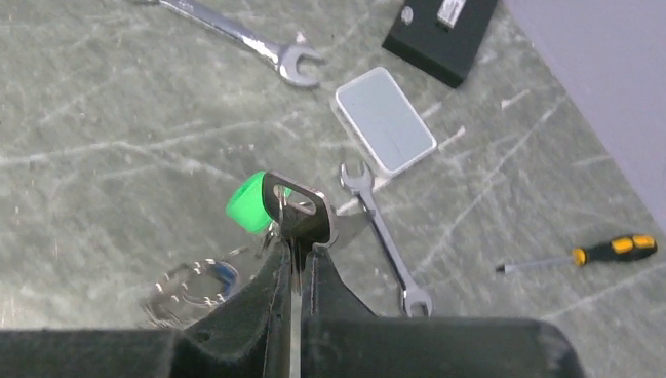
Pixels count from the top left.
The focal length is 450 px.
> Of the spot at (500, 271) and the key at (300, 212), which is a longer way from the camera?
spot at (500, 271)
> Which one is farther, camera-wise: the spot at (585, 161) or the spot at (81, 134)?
spot at (585, 161)
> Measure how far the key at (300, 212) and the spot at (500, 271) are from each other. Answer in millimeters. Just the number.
405
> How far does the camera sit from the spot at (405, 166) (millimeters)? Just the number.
456
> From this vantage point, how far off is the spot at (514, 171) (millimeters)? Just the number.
515
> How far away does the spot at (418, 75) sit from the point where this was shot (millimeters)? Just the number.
513
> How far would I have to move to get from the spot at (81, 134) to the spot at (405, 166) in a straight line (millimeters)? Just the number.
310
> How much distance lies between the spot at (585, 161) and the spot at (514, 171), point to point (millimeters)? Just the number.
105
